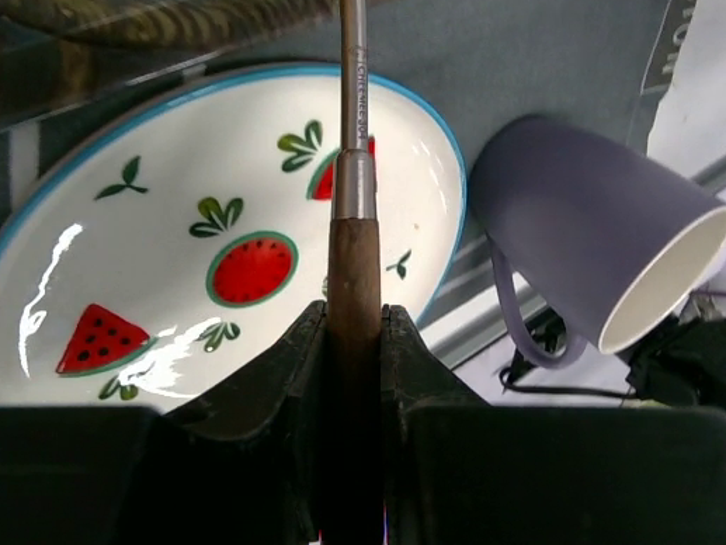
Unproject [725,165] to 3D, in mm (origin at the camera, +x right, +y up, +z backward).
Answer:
(341, 101, -502)

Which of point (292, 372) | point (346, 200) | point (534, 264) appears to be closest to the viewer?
point (292, 372)

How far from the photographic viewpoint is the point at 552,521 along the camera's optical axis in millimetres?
30

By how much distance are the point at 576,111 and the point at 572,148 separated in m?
0.056

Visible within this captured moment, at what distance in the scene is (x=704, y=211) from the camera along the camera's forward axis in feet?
0.686

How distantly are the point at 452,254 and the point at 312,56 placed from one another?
136 millimetres

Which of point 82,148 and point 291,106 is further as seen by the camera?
point 291,106

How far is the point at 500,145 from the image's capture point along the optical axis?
0.878 feet

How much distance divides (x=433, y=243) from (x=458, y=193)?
0.115 ft

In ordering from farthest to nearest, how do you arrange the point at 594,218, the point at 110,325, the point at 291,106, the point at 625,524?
the point at 594,218
the point at 110,325
the point at 291,106
the point at 625,524

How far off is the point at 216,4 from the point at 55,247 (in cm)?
8.8

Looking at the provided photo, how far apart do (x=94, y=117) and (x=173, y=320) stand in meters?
0.094

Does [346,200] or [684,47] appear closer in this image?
[346,200]

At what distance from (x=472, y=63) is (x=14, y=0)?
0.160 m

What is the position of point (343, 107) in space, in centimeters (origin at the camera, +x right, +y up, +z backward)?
(-0.4, 3.7, -12.1)

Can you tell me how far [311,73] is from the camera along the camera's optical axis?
168mm

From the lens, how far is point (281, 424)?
75mm

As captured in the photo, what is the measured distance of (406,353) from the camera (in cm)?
10.6

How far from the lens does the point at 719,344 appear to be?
42.0 cm

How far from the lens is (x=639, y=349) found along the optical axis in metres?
0.458

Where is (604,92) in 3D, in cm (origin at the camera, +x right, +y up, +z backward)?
(13.2, 9.9, -29.3)

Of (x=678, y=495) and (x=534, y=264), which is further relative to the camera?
(x=534, y=264)

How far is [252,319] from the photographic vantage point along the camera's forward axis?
9.78 inches
